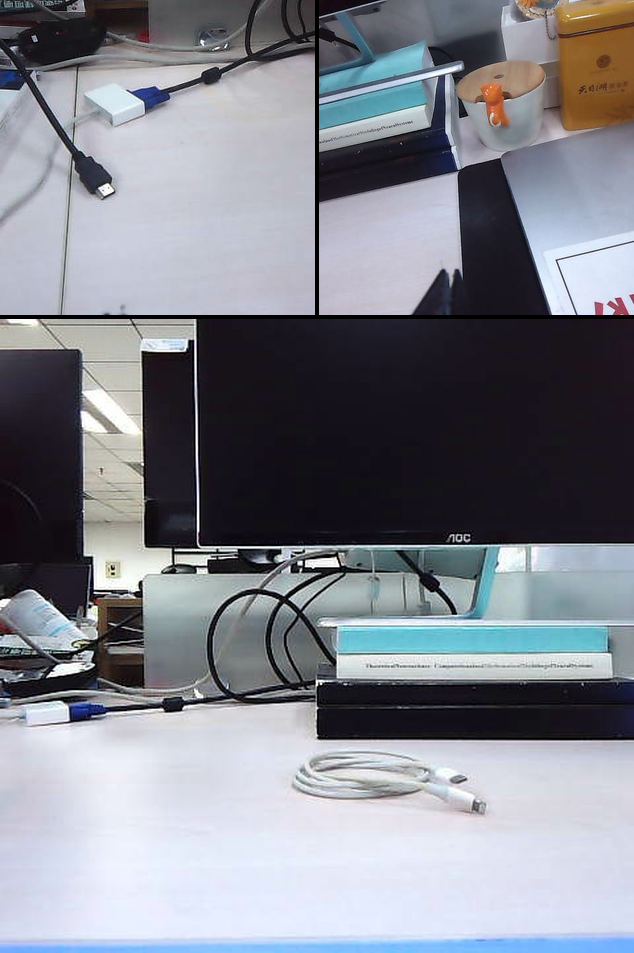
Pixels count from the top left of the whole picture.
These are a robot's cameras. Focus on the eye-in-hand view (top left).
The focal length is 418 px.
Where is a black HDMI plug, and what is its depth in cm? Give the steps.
Position in the image: (94, 178)
Edges: (83, 183), (103, 166)
Size in pixels = sqrt((103 - 83)**2 + (183 - 166)**2) = 26 px
Physical size ~ 2.1 cm
Distance from the camera = focal length * physical size / size in pixels = 418 * 2.1 / 26 = 33.8 cm
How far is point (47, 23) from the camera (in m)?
0.55
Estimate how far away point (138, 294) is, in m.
0.26
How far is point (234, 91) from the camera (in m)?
0.48
